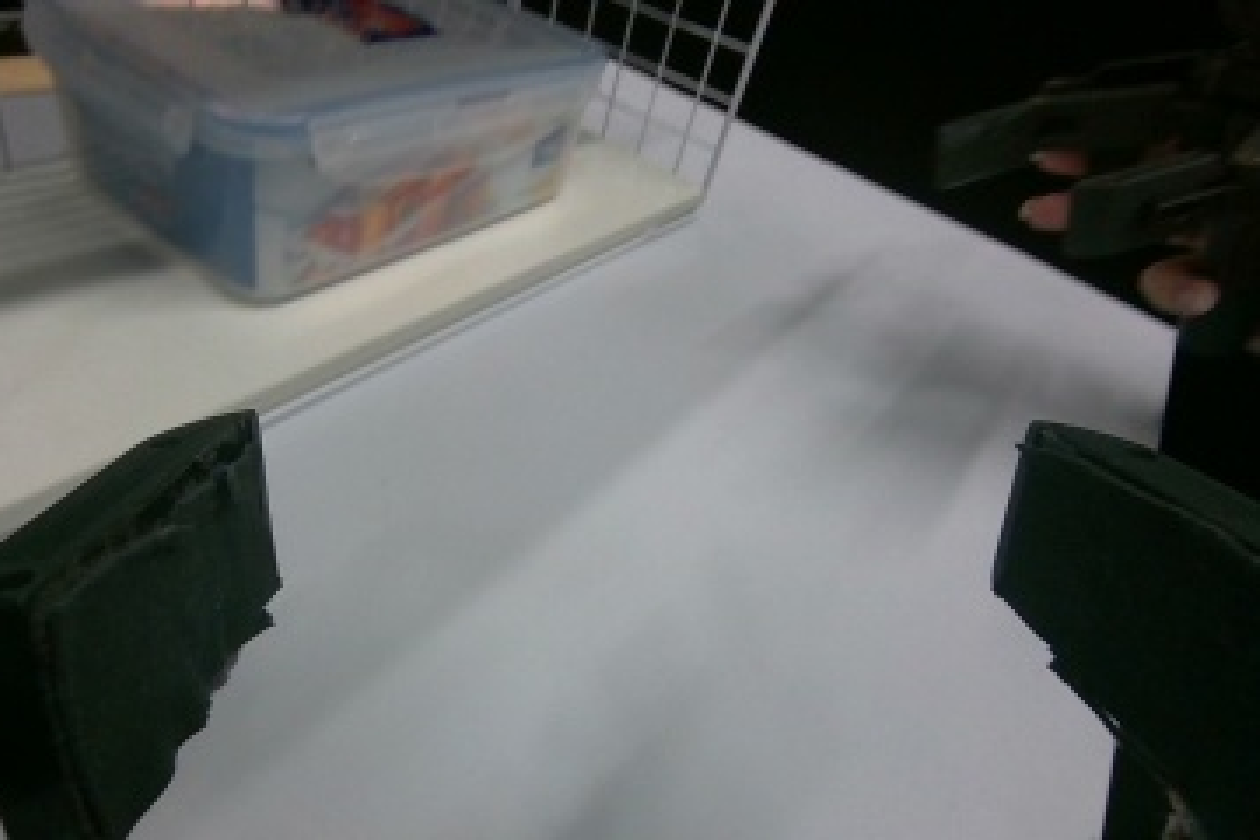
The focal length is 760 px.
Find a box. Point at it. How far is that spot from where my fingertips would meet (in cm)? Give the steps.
Where the fingertips would meet: at (628, 470), depth ≈ 11.4 cm
Box: at (330, 141), depth ≈ 23.3 cm
Forward = object depth - fingertip depth = 23.3 - 11.4 = 11.9 cm
Right of the fingertips ≈ -8.1 cm
Down from the fingertips ≈ -9.3 cm
Straight-line distance = sqrt(forward^2 + right^2 + down^2) = sqrt(11.9^2 + (-8.1)^2 + (-9.3)^2) = 17.1 cm
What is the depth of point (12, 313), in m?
0.23
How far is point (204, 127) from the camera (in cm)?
21.8
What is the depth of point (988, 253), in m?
0.50
